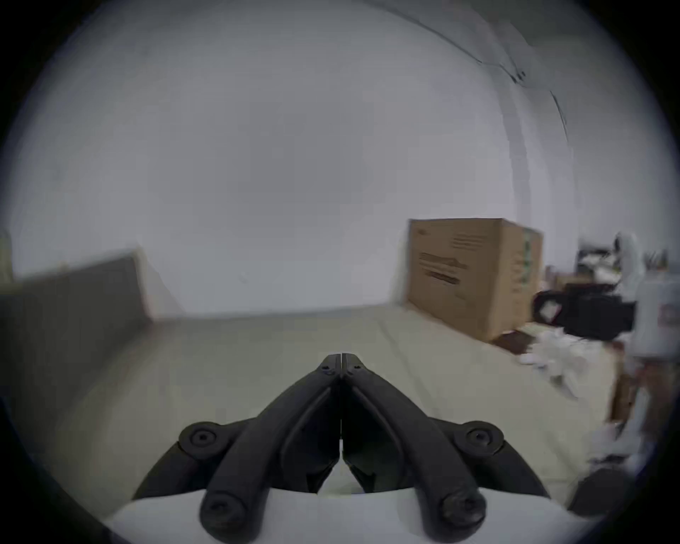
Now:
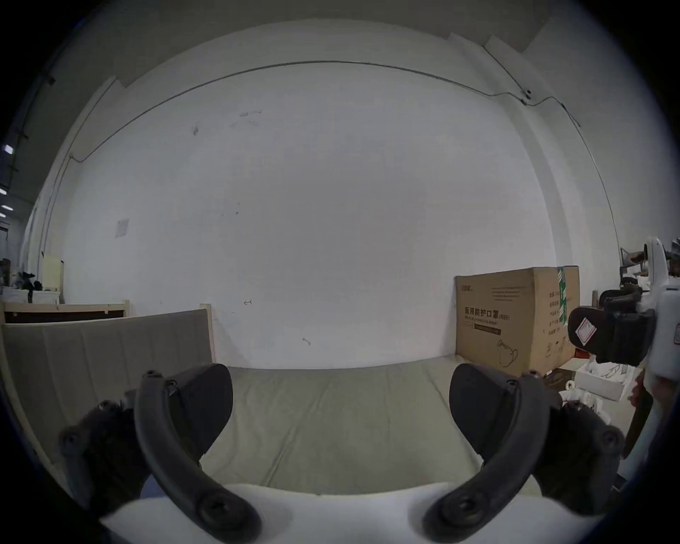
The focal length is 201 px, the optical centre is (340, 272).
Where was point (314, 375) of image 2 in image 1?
[253, 321]
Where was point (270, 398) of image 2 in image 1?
[204, 352]
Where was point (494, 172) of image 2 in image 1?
[465, 126]
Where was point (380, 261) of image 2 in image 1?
[329, 194]
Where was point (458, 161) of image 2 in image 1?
[428, 106]
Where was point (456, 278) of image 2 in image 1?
[411, 221]
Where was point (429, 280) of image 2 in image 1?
[382, 220]
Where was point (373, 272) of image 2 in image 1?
[320, 205]
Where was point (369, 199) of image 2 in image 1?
[323, 127]
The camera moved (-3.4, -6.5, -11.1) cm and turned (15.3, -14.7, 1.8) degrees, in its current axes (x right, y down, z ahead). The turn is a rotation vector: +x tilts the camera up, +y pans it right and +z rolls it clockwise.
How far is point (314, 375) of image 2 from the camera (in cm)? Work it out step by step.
Same point in image 1: (253, 321)
Lens distortion: too large to triangulate
Depth by eye ≈ 96.3 cm
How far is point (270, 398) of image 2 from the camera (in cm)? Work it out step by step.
Same point in image 1: (204, 352)
Lens distortion: too large to triangulate
Depth by eye ≈ 69.2 cm
